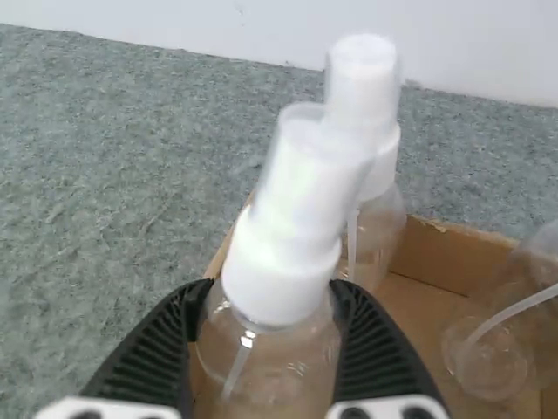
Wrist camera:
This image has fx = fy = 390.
Of pixel (95, 86) and pixel (389, 369), the lower depth value goes to pixel (389, 369).
From the viewpoint of this photo, pixel (52, 37) is 356 millimetres away.
The z-distance from the camera to pixel (363, 75) is 88 millimetres.
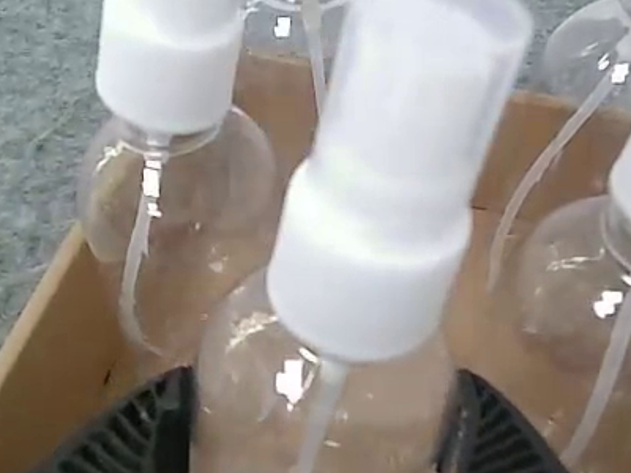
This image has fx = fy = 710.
Of pixel (401, 453) and pixel (330, 264), the lower depth value goes to pixel (330, 264).
From the viewpoint of this photo, pixel (382, 279) is 82 millimetres away.
The z-distance from the camera to pixel (126, 0) is 108 millimetres.
